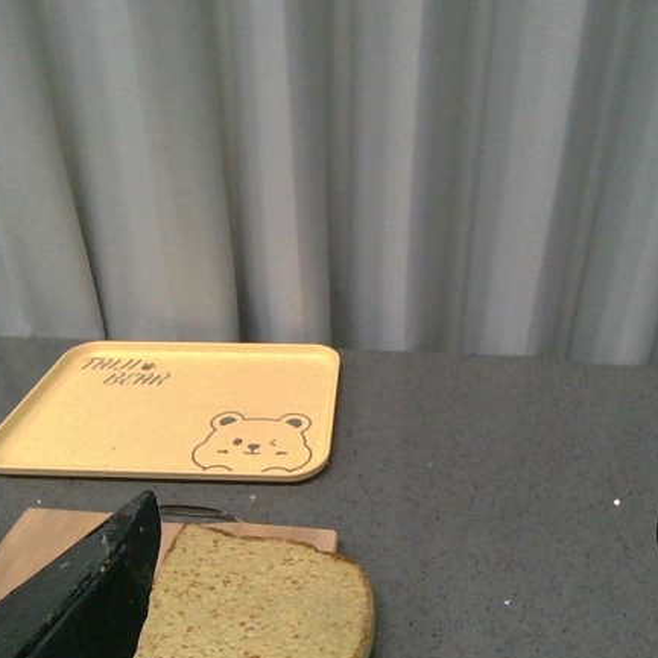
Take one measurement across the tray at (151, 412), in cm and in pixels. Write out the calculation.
Real span ≈ 32.0 cm
Edge pixels: (13, 409), (335, 414)
Span in the image = √((335 − 13)² + (414 − 409)²) = 322 px
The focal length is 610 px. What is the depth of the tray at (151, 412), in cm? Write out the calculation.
Distance = focal length × real span / span in the image = 610 × 32.0 / 322 = 60.6 cm
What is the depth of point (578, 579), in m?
0.423
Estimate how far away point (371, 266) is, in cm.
69.9
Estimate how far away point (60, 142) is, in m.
0.632
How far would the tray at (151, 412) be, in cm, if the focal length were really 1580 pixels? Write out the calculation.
Distance = focal length × real span / span in the image = 1580 × 32.0 / 322 = 157.0 cm
